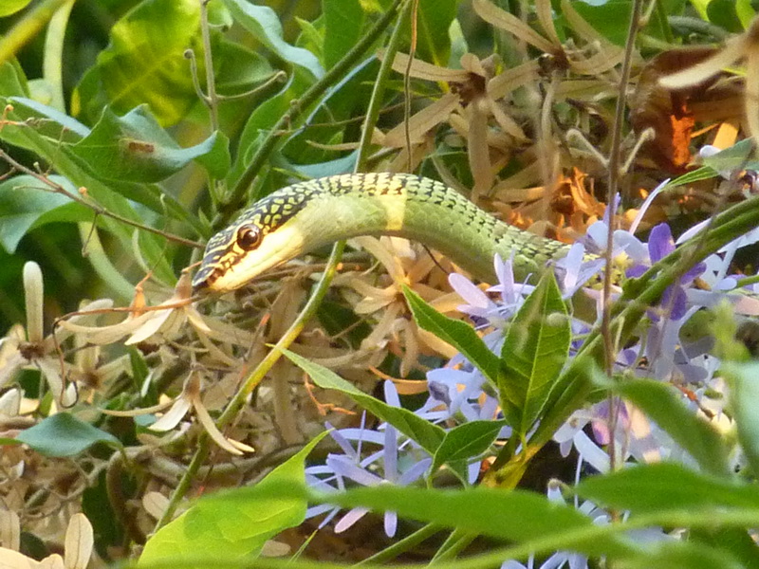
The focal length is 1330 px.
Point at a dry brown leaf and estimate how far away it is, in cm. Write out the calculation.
Location: (667, 108)
Edge pixels: (662, 167), (673, 50)
Span in the image = √((673 − 662)² + (167 − 50)²) = 118 px
Real span ≈ 3.0 cm
Distance from the camera = focal length × real span ÷ span in the image = 1330 × 3.0 ÷ 118 = 33.8 cm
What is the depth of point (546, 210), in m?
0.353
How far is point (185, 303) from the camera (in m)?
0.324
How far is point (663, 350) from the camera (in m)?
0.260
